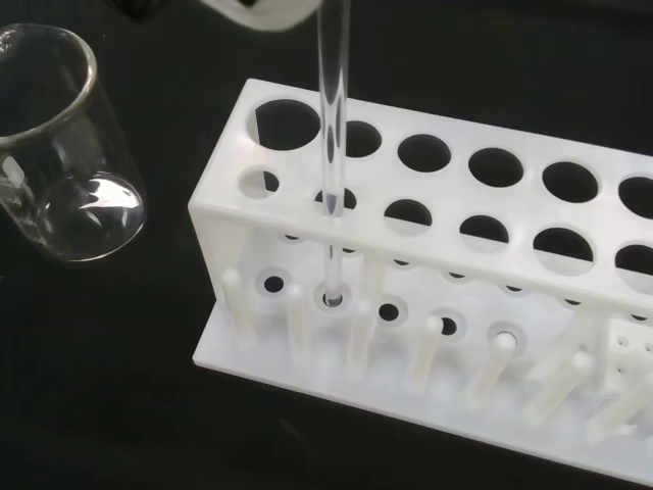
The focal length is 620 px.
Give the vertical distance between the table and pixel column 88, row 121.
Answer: Pixel column 88, row 121 is 8.5cm above the table.
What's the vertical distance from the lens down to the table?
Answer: The camera is 28.0cm above the table.
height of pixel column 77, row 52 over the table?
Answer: Pixel column 77, row 52 is 9.4cm above the table.
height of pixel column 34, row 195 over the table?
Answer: Pixel column 34, row 195 is 5.6cm above the table.
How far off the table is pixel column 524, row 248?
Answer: Relative to the table, the height of pixel column 524, row 248 is 8.9cm.
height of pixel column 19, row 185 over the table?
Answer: Relative to the table, the height of pixel column 19, row 185 is 6.6cm.
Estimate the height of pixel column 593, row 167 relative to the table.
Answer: Relative to the table, the height of pixel column 593, row 167 is 8.7cm.
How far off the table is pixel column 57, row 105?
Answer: Pixel column 57, row 105 is 6.3cm above the table.
